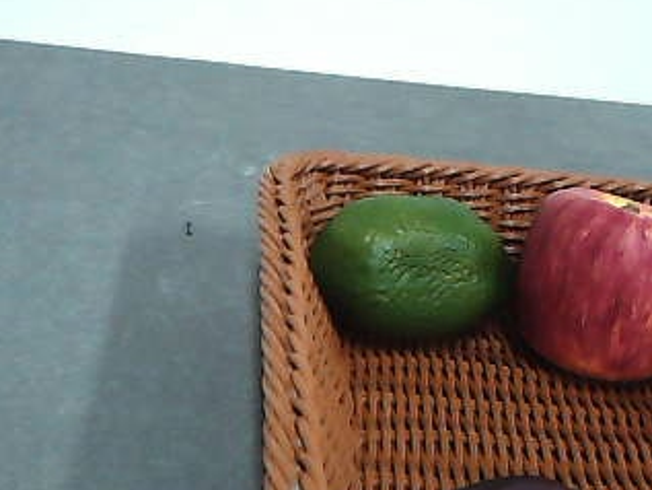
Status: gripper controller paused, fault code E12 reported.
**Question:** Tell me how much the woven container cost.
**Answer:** I can't tell its price from a photo.

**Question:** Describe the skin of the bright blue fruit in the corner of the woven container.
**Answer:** The fruit in that corner is green, not blue, and its skin looks shiny with a wrinkled patch.

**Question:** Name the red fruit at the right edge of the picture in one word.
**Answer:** Apple

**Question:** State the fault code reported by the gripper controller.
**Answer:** Fault code E12

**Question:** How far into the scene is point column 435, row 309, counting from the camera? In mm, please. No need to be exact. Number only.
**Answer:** 354

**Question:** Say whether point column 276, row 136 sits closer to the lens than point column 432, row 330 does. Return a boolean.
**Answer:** false

